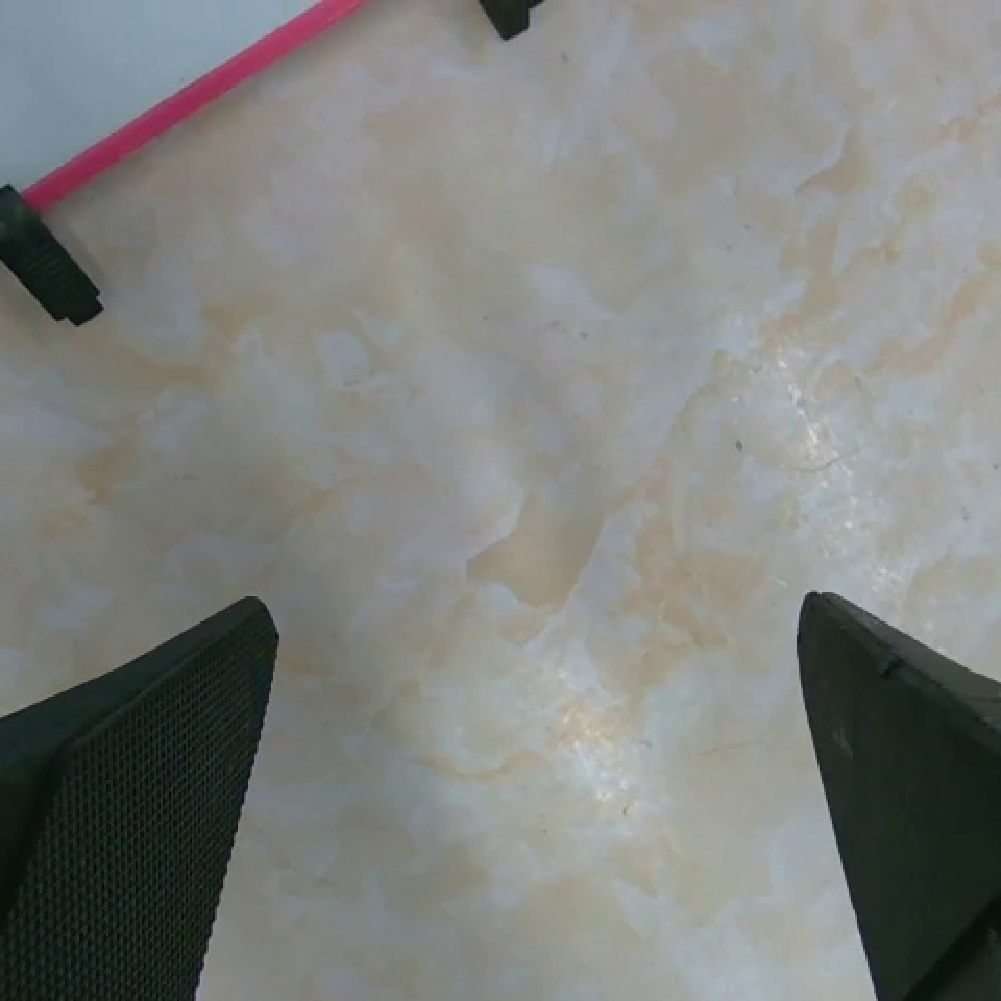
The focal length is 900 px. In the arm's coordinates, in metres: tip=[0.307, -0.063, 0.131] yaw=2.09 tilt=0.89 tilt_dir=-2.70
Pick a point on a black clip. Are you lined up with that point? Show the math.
Black clip: at (36, 255)
Going straight down, the gripper lands at: (497, 573)
Error right in the picture ~ -0.112 m
Error up in the picture ~ 0.079 m
Picture right, in the arm's axes = (cos(yaw), sin(yaw)) = (cos(2.09), sin(2.09)) = (-0.496, 0.868)
Picture up, in the arm's axes = (-sin(yaw), cos(yaw)) = (-0.868, -0.496)
Move = error right * picture right + error up * picture up = -0.112 * (-0.496, 0.868) + 0.079 * (-0.868, -0.496) = (-0.013, -0.136) m
New position = tip + move = (0.307, -0.063) + (-0.013, -0.136) = (0.294, -0.199) m
Length of the move = sqrt((-0.013)**2 + (-0.136)**2) = 0.137 m
Lined up (within 0.02 m)? 0.137 >= 0.02, so no
